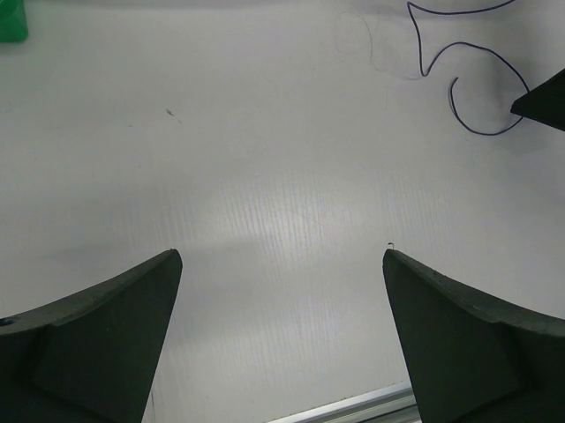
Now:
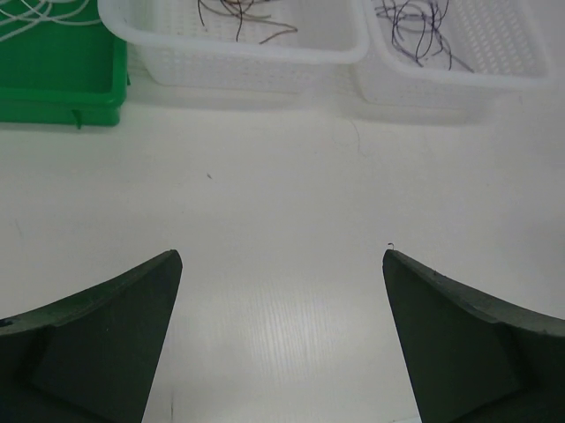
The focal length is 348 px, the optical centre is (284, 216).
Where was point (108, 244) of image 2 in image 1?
[47, 215]
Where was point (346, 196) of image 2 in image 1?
[352, 128]
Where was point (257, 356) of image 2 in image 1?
[245, 330]
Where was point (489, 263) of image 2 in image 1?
[518, 203]
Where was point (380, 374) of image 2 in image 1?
[382, 337]
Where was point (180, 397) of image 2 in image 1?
[162, 380]
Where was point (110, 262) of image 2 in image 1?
[55, 237]
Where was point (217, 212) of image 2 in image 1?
[185, 161]
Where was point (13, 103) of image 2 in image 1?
out of view
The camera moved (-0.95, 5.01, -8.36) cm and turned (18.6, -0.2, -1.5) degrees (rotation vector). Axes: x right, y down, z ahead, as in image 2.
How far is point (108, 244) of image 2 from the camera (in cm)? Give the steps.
Match in image 1: (47, 215)
Lens distortion: small
Without the rotation = (47, 215) rotated by (-18.6, 0.2, 1.5) degrees = (35, 325)
Disparity in y = 325 - 244 = 81 px
Pixels from centre = 325 - 216 = 109 px
Depth = (focal length × move down - pixels from centre × move ahead) / disparity = (348 × 5.01 - 109 × (-8.36)) / 81 = (1743.48 - (-911.24)) / 81 = 2654.72 / 81 = 32.8 cm
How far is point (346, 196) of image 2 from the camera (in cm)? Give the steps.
Match in image 1: (352, 128)
Lens distortion: small
Without the rotation = (352, 128) rotated by (-18.6, 0.2, 1.5) degrees = (352, 245)
Disparity in y = 245 - 196 = 49 px
Pixels from centre = 245 - 216 = 29 px
Depth = (focal length × move down - pixels from centre × move ahead) / disparity = (348 × 5.01 - 29 × (-8.36)) / 49 = (1743.48 - (-242.44)) / 49 = 1985.92 / 49 = 40.5 cm
